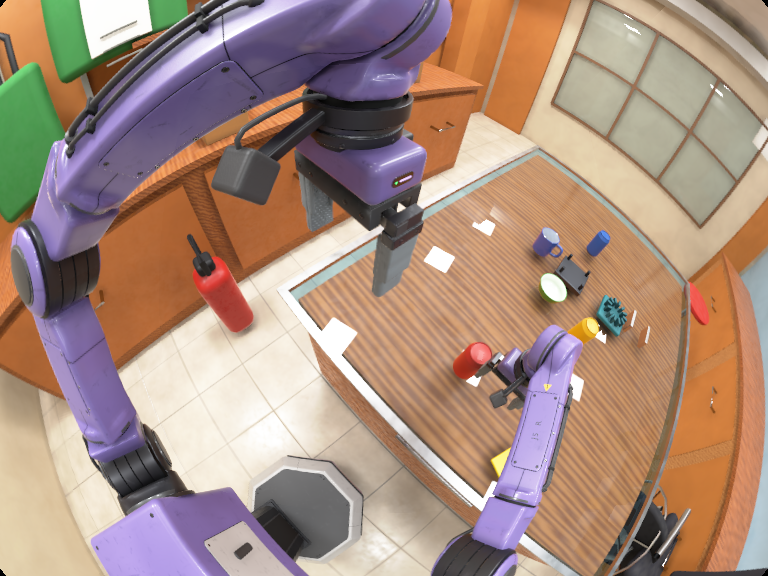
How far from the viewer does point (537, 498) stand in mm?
253

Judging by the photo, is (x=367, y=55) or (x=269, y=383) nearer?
(x=367, y=55)

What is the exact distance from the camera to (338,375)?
1.023 meters

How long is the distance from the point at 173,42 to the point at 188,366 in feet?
5.675

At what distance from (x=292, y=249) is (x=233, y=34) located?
187.5 centimetres

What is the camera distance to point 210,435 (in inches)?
46.10

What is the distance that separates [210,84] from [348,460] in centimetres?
147.0

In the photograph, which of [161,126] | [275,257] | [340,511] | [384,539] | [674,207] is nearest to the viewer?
[161,126]

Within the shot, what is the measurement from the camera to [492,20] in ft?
7.508

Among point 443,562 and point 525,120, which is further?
point 525,120

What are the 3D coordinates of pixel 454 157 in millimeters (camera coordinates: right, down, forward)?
(663, -1228, 2452)

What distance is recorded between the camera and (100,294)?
0.864m

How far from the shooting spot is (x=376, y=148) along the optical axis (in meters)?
0.158

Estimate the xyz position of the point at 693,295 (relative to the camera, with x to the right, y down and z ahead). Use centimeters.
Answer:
(237.3, 5.8, 126.8)

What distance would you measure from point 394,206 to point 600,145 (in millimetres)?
4160

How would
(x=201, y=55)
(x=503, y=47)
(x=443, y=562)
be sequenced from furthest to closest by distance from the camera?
1. (x=503, y=47)
2. (x=443, y=562)
3. (x=201, y=55)

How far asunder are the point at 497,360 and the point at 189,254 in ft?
4.691

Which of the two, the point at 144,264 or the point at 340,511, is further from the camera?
the point at 144,264

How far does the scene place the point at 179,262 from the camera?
119.3cm

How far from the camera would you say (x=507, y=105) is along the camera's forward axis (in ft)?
10.846

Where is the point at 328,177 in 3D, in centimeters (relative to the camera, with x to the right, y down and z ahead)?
(-3.9, -7.7, 18.6)

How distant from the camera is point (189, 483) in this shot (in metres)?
1.001

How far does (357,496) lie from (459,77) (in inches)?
114.27
